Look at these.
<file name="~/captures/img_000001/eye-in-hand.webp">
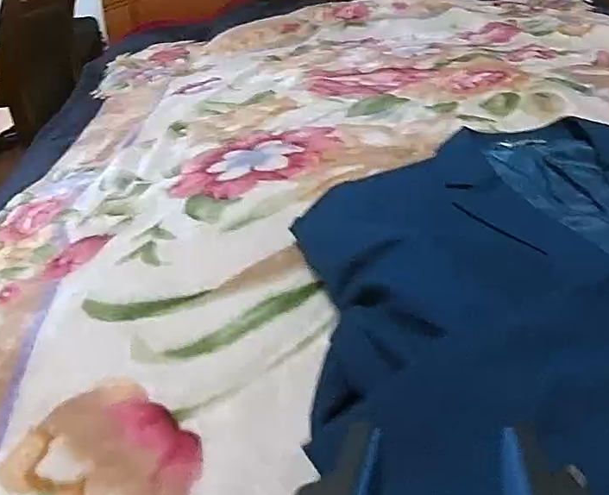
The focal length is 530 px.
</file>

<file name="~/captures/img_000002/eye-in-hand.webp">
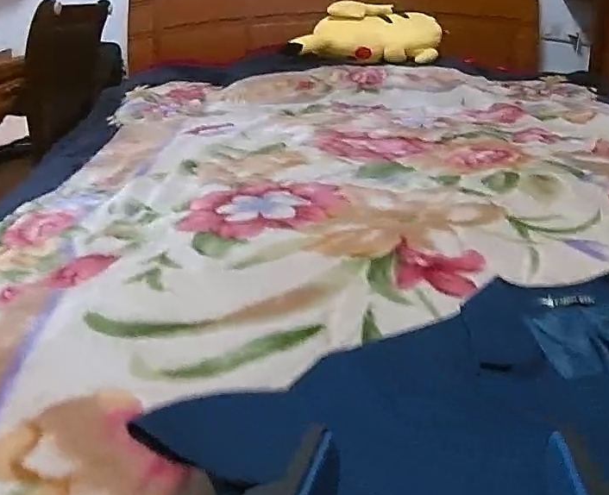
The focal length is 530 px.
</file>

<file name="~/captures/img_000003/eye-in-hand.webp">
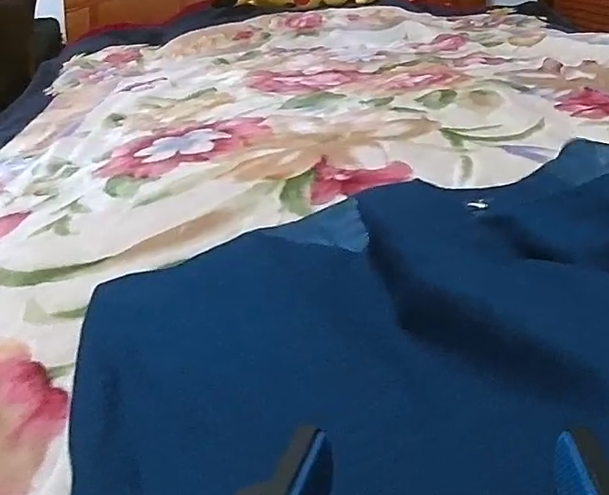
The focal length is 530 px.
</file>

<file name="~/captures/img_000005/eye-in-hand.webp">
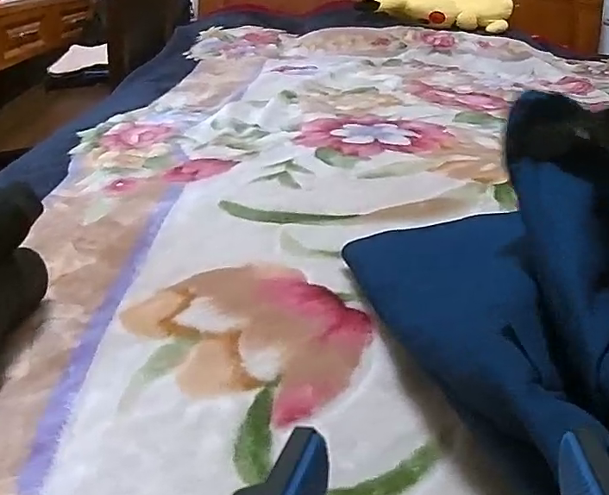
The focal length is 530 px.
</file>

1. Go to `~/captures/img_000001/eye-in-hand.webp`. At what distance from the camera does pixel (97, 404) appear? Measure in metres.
0.336 m
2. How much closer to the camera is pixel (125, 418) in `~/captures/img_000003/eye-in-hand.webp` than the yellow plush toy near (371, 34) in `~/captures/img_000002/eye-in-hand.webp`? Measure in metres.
1.352 m
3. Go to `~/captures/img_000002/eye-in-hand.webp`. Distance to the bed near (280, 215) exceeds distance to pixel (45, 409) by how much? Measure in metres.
0.290 m
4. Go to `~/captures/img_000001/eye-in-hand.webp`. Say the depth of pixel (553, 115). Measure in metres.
0.597 m
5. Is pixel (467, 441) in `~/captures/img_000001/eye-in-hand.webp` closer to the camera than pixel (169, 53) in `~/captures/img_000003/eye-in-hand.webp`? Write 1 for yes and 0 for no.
1
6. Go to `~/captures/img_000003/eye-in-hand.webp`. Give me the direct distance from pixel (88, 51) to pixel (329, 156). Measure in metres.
1.275 m
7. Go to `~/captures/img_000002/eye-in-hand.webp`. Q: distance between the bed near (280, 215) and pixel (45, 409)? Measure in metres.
0.367 m
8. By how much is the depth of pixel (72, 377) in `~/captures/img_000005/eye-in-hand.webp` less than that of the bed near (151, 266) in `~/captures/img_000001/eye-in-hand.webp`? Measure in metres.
0.186 m
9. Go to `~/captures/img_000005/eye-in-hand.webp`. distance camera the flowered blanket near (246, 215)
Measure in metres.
0.462 m
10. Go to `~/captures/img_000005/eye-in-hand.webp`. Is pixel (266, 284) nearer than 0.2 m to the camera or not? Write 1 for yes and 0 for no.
0
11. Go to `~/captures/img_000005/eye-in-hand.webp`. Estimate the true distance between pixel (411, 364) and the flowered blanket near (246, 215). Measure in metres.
0.227 m
